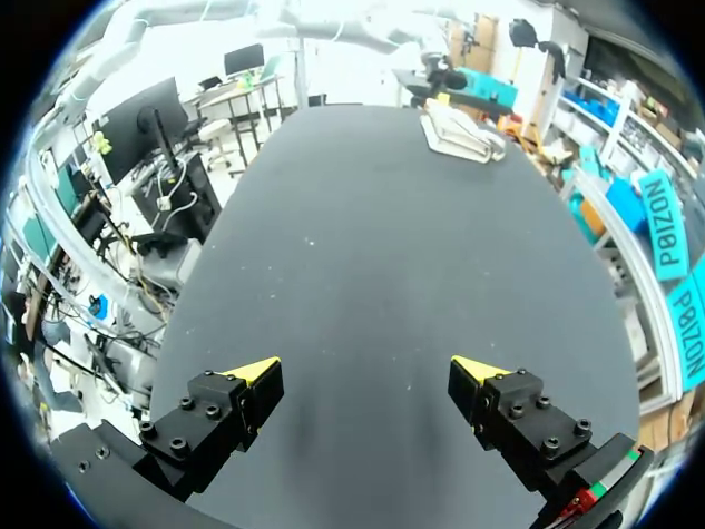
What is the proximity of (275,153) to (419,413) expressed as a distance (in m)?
0.506

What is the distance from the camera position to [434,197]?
0.339 meters

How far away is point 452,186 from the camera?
1.186 ft

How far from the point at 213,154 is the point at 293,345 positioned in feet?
9.511

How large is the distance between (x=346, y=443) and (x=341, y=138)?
0.532 m

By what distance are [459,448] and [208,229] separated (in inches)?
57.33

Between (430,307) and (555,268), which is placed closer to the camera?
(430,307)

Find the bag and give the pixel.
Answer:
(459, 130)

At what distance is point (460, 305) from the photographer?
0.758 ft

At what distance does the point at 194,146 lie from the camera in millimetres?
2359

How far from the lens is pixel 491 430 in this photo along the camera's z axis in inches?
2.19

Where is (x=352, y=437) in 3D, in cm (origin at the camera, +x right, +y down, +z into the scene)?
(-0.2, 14.3, 15.9)

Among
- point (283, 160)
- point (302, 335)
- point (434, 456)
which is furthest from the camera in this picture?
point (283, 160)

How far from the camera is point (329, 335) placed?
0.215 metres

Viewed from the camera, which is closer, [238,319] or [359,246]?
[238,319]

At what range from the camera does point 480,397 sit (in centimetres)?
6.9

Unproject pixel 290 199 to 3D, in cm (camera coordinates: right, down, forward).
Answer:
(-9.4, -9.7, 33.7)

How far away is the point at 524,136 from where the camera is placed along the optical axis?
2.377 metres
